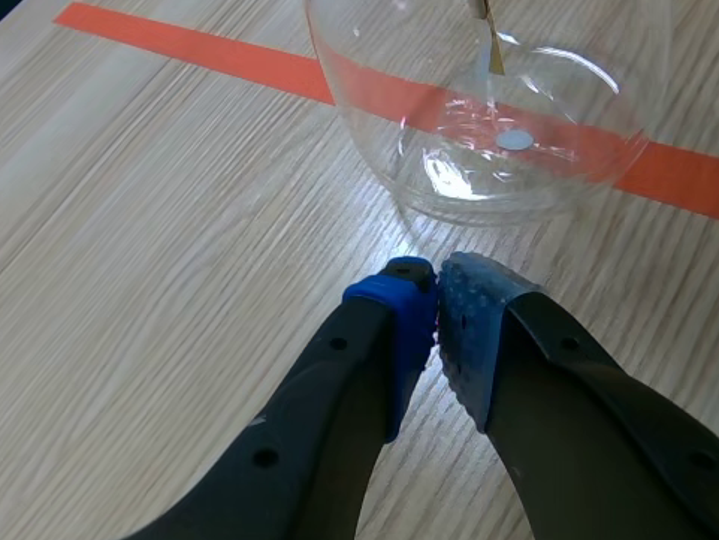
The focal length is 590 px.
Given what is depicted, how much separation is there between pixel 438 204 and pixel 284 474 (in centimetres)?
13.5

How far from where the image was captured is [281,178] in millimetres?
226

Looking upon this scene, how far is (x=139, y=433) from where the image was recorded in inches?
7.56

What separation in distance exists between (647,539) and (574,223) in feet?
0.381

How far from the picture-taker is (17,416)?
21.6cm

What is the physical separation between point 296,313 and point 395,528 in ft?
0.241

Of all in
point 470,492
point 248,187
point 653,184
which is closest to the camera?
point 470,492

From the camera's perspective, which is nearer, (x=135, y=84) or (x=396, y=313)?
(x=396, y=313)

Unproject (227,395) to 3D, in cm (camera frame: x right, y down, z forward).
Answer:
(-4.1, 3.9, 18.6)

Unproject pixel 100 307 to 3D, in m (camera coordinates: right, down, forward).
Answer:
(-0.098, 0.014, 0.228)

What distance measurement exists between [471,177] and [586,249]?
0.045 m

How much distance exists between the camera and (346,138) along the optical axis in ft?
0.737

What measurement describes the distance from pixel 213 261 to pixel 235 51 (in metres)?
0.121

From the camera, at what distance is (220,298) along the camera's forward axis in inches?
8.18

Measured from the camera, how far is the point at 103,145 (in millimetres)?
284

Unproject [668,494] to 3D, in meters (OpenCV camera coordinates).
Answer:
(0.034, 0.024, 0.062)

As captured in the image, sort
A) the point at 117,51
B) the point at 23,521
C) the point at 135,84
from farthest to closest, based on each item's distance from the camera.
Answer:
the point at 117,51
the point at 135,84
the point at 23,521

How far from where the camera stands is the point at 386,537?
14.7 cm

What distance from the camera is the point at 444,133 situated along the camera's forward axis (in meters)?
0.203

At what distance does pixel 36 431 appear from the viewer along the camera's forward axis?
20.9 centimetres

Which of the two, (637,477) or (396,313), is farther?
(396,313)

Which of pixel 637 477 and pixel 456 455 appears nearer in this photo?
pixel 637 477

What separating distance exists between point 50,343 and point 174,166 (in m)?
0.086
